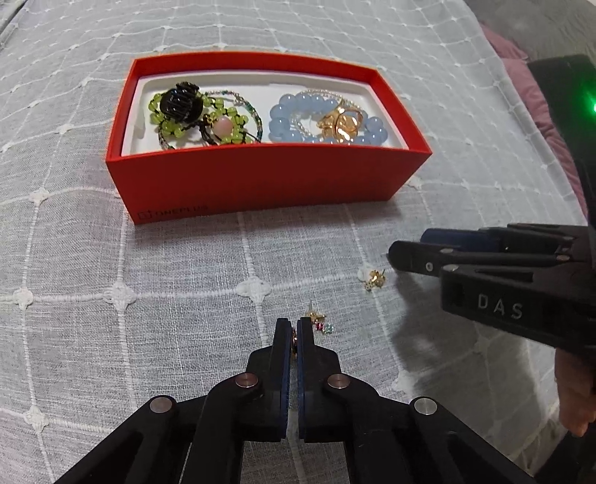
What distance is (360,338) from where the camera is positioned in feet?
0.475

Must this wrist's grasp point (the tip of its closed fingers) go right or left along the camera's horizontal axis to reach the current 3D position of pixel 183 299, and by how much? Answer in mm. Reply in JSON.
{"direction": "left", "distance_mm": 58}

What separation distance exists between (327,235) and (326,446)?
121 millimetres

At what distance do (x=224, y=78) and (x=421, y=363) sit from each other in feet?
0.719

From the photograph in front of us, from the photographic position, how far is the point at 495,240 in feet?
0.451

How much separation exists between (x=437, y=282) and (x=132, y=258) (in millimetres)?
192

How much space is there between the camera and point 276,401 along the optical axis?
0.240 ft

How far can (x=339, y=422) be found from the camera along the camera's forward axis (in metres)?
0.066

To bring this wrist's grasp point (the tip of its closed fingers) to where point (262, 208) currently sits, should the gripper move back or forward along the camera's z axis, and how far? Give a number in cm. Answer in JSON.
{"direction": "forward", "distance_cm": 3.4}

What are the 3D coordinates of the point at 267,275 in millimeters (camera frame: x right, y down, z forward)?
(-17, 14, 147)

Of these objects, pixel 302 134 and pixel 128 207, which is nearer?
pixel 128 207

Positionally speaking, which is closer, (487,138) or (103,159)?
(103,159)

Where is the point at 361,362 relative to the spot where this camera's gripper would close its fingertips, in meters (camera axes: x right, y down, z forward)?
(0.034, 0.027, 0.007)

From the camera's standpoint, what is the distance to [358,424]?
0.062 m

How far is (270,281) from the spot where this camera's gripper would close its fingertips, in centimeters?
2.8

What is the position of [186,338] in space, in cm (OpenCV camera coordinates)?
(-5.5, 4.3, 12.1)

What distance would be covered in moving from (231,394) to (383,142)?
0.167 metres

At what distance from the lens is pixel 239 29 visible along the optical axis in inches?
10.71

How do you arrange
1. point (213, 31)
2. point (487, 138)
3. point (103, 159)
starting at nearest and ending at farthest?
point (103, 159) → point (213, 31) → point (487, 138)

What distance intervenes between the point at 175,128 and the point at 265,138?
50 mm

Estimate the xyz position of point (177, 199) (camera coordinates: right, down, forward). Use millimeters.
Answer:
(-63, -26, 132)

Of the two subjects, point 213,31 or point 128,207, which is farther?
point 213,31

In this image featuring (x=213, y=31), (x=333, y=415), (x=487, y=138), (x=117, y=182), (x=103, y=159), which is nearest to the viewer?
(x=333, y=415)

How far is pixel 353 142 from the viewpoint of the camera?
15.4 cm

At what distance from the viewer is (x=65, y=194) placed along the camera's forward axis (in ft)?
0.421

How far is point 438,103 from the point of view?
306mm

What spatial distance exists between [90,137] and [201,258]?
0.140m
